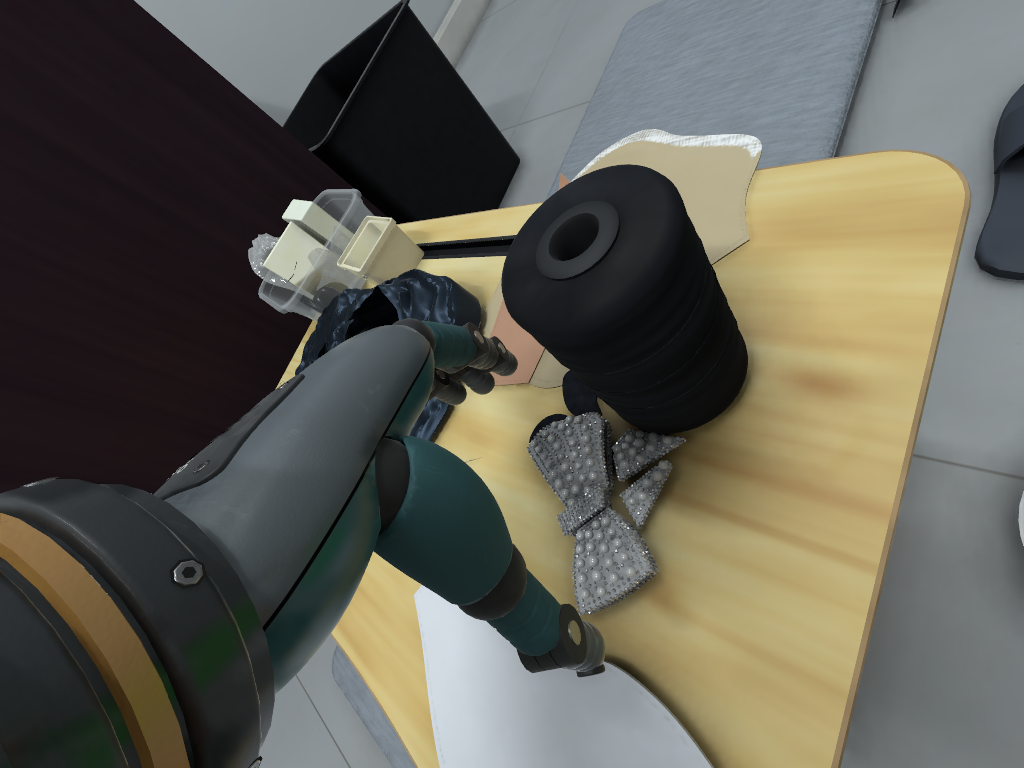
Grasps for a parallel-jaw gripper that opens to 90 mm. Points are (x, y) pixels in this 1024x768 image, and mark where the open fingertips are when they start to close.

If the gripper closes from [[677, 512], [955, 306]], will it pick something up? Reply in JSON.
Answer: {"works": false, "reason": "misses"}

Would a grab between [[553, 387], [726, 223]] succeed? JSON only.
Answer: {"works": true}

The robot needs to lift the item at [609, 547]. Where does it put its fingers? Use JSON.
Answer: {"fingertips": [[523, 354], [738, 254]]}

